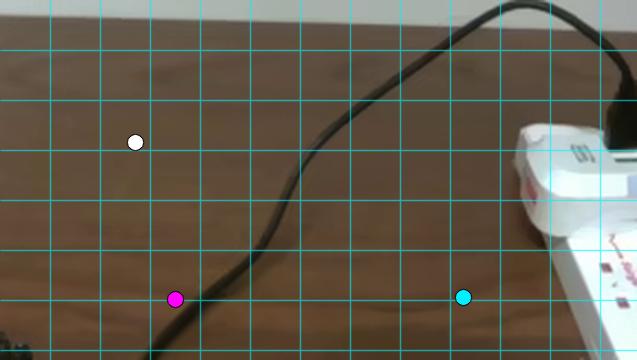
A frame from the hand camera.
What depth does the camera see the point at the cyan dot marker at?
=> 347 mm
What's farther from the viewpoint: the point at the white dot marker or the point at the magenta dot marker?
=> the point at the white dot marker
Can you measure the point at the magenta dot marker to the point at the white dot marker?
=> 146 mm
